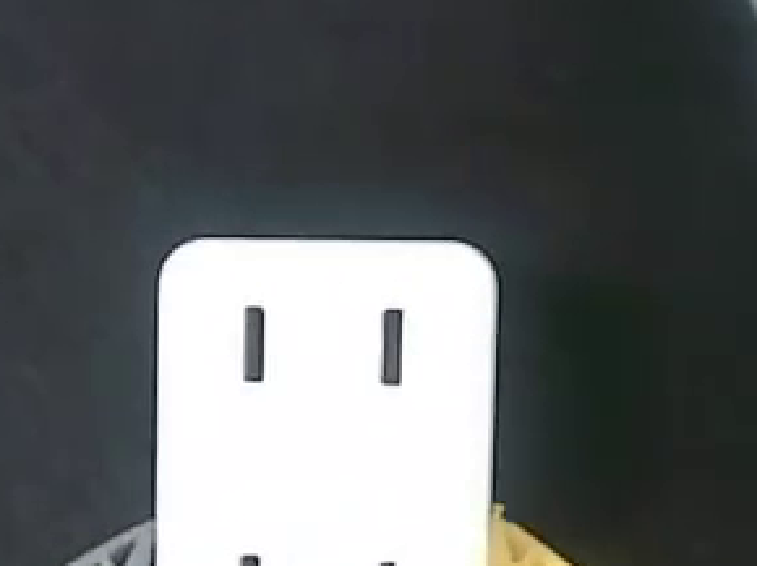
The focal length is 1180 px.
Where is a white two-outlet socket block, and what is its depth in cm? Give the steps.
Location: (324, 363)
Opposite edges: (157, 537), (486, 543)
Size in pixels = √((486 - 157)² + (543 - 537)²) = 329 px
Physical size ≈ 3.0 cm
Depth = focal length × physical size / size in pixels = 1180 × 3.0 / 329 = 10.8 cm
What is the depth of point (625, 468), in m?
0.127
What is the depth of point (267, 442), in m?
0.105
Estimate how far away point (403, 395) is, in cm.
10.3
